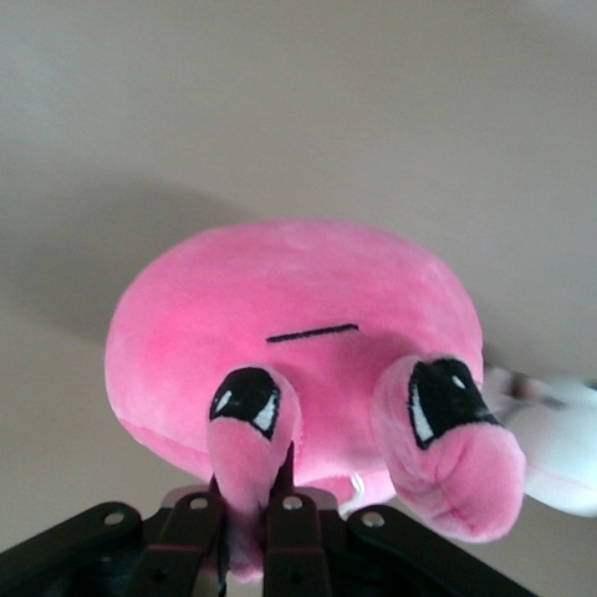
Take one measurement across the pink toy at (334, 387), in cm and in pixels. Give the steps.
Real size ≈ 14.8 cm
Edge pixels: (120, 422), (481, 363)
Size in pixels = √((481 − 120)² + (422 − 363)²) = 366 px
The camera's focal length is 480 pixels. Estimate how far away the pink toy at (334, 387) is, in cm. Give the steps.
Depth = focal length × real size ÷ size in pixels = 480 × 14.8 ÷ 366 = 19.4 cm
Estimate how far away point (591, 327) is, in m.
0.52
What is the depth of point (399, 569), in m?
0.10
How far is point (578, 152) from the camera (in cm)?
47.5
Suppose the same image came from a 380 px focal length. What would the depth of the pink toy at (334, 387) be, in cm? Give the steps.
Depth = focal length × real size ÷ size in pixels = 380 × 14.8 ÷ 366 = 15.4 cm
